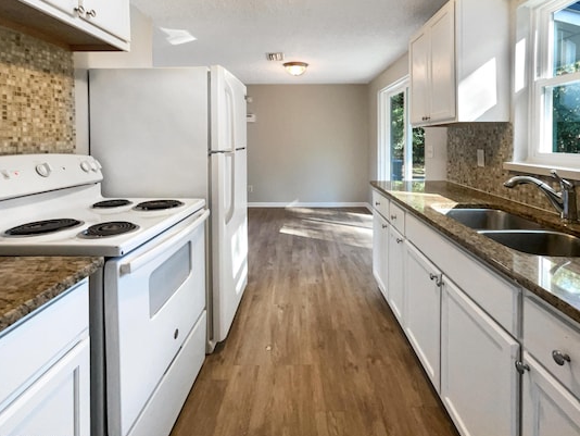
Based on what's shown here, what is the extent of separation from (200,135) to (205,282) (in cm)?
80

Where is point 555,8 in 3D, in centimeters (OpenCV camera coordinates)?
(141, -111, 236)

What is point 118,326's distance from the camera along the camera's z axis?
1.37m

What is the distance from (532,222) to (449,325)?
0.65 m

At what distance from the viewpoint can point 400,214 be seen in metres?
2.62

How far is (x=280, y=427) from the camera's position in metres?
1.93

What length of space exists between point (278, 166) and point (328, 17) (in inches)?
187

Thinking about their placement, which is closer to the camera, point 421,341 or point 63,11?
point 63,11

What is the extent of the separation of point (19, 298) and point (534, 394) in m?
1.20

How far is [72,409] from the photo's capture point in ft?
3.72

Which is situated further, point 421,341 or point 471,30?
point 471,30

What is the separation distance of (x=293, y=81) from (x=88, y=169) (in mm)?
5937

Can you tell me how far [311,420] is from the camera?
77.8 inches

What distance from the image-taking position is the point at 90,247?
135 centimetres

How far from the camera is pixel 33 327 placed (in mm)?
954

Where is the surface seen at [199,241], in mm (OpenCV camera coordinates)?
(-451, 118, 2295)

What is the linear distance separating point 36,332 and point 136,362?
1.89ft

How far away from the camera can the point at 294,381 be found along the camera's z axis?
90.6 inches

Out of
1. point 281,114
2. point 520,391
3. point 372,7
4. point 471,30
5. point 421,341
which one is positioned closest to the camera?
point 520,391

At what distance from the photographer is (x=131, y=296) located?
4.77 ft

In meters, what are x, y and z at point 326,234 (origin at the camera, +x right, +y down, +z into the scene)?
(0.47, 0.21, 5.92)

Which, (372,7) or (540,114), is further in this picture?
(372,7)

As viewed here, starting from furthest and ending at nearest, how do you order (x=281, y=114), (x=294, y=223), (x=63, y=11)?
(x=281, y=114), (x=294, y=223), (x=63, y=11)
